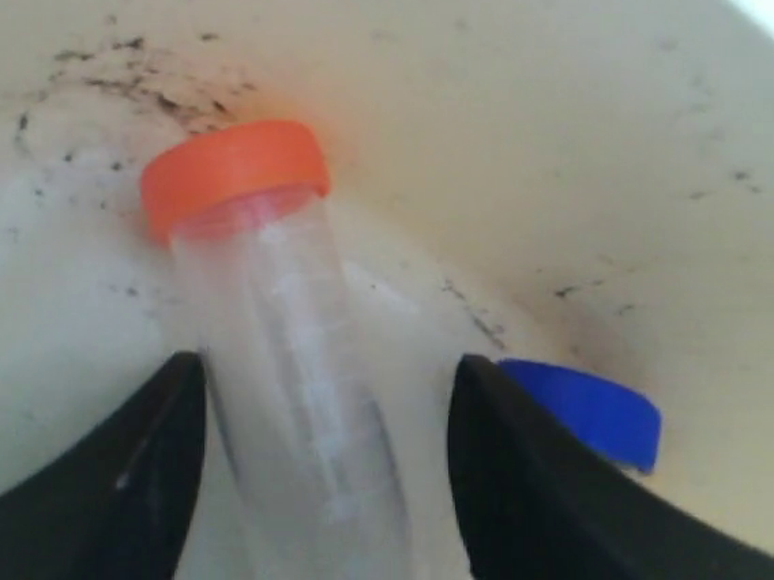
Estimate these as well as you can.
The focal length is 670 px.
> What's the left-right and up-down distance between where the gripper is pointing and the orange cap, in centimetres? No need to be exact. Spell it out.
left: two centimetres, up: four centimetres
